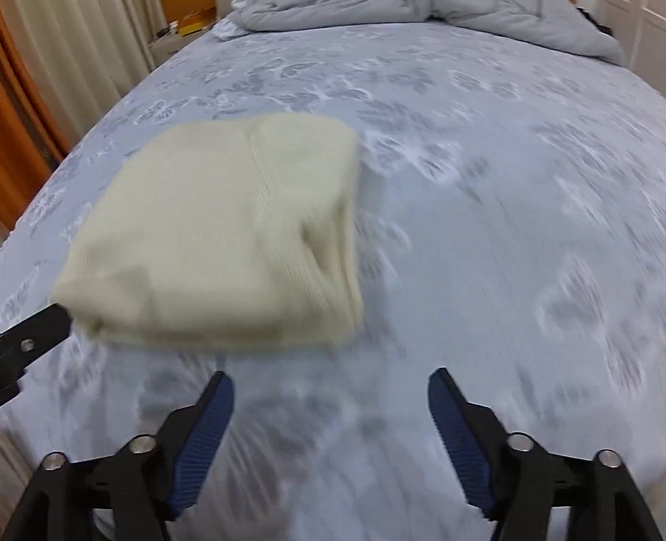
The distance from the camera to the point at (608, 187) is 12.1 inches.
The distance from the camera to the point at (602, 303) is 8.7 inches.
The distance from the camera to the garment at (221, 235) is 8.7 inches.
The distance from the camera to the point at (571, 390) is 7.2 inches.
The distance from the camera to the point at (513, 182) is 12.6 inches.
